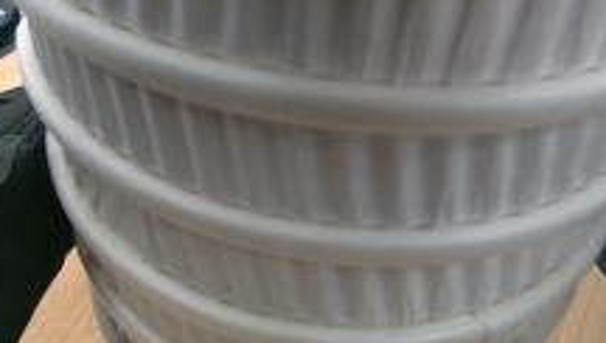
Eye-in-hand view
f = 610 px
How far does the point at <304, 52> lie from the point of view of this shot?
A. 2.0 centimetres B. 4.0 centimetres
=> B. 4.0 centimetres
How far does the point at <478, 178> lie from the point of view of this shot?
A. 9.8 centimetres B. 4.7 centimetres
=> B. 4.7 centimetres
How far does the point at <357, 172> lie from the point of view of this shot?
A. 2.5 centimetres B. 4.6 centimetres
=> B. 4.6 centimetres
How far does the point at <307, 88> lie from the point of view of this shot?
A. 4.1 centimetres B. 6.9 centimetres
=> A. 4.1 centimetres
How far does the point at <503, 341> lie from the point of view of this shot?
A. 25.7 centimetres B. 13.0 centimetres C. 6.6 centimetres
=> C. 6.6 centimetres
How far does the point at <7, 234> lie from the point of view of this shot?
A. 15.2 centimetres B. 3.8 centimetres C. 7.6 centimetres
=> C. 7.6 centimetres
